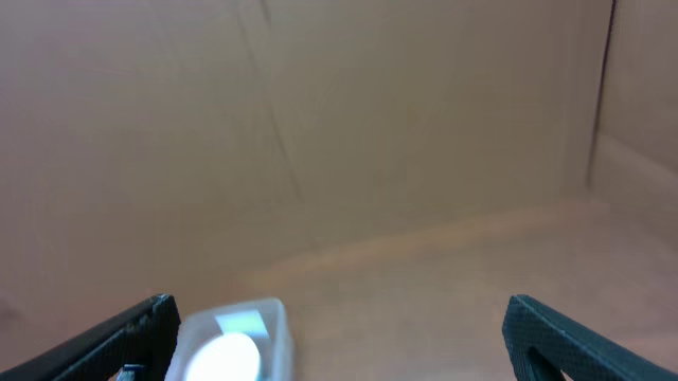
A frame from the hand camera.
- distance from the surface at [279, 155] to the surface at [313, 156]: 72 millimeters.
- distance from the surface at [218, 76] to the surface at [654, 70]: 772 millimeters.
- distance from the surface at [557, 98] to the surface at [448, 307]: 479 millimeters.
- the surface at [448, 307] z distance from camera: 643 millimeters.
